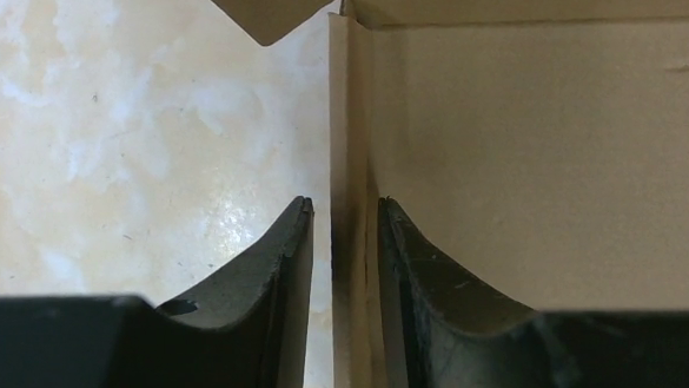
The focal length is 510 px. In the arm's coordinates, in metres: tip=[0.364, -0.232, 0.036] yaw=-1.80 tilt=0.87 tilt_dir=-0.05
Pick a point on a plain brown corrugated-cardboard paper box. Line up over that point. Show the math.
Plain brown corrugated-cardboard paper box: pixel (583, 43)
Where the gripper would land: (344, 212)
Error right in the picture ≈ 0.068 m
Error up in the picture ≈ 0.050 m
Picture right, in the arm's axes = (cos(yaw), sin(yaw)) = (cos(-1.80), sin(-1.80)) = (-0.227, -0.974)
Picture up, in the arm's axes = (-sin(yaw), cos(yaw)) = (0.974, -0.227)
Move = error right × picture right + error up × picture up = 0.068 × (-0.227, -0.974) + 0.050 × (0.974, -0.227) = (0.033, -0.078) m
Target = tip + move = (0.364, -0.232) + (0.033, -0.078) = (0.397, -0.310) m
Distance to move = √(0.033² + (-0.078)²) = 0.085 m
Lined up before moving (within 0.02 m)? 0.085 ≥ 0.02, so no
